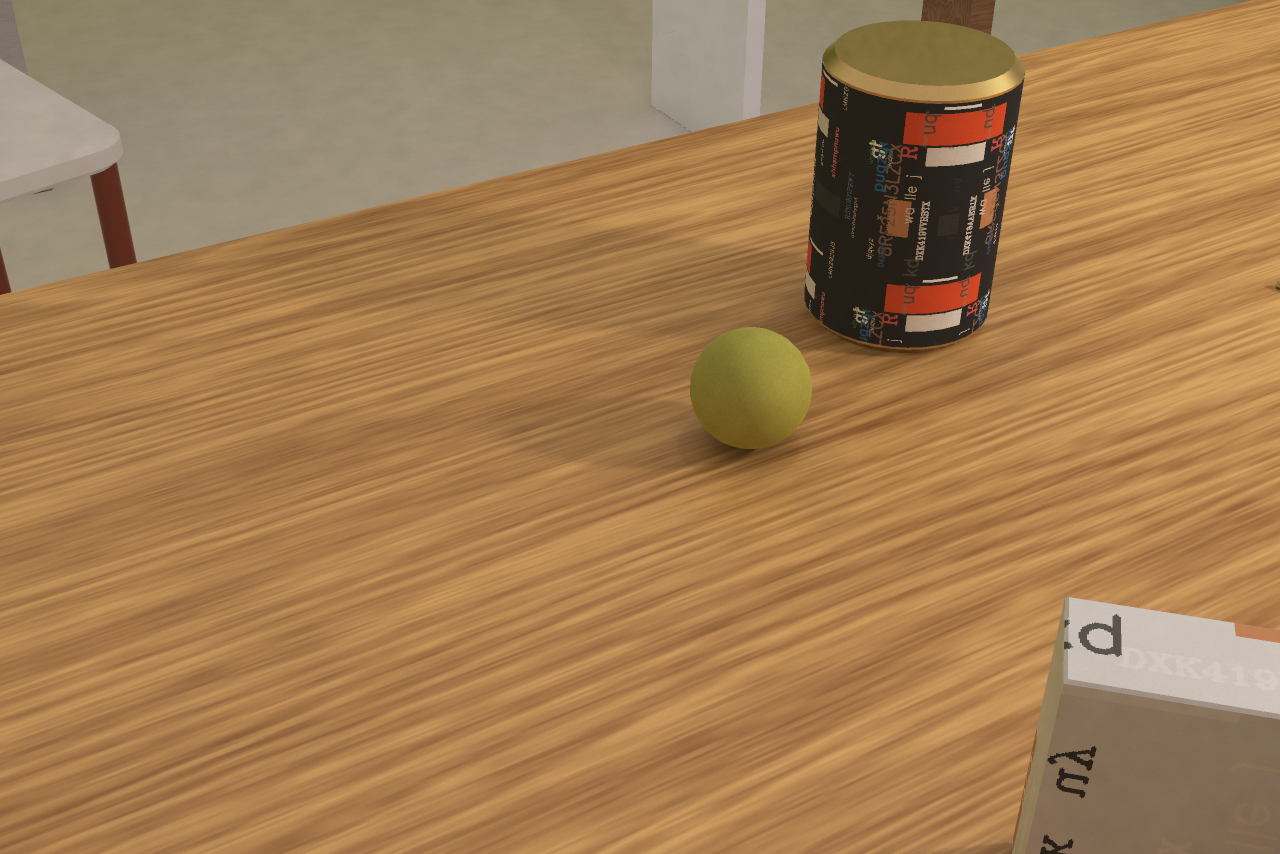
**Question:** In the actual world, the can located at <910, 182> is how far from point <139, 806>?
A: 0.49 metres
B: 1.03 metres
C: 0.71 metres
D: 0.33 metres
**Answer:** D

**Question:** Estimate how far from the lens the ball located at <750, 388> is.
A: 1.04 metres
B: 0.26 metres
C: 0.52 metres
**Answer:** C

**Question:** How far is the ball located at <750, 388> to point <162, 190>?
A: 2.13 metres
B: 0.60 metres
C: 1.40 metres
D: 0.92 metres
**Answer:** A

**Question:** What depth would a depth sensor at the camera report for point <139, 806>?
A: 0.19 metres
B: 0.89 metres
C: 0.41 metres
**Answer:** C

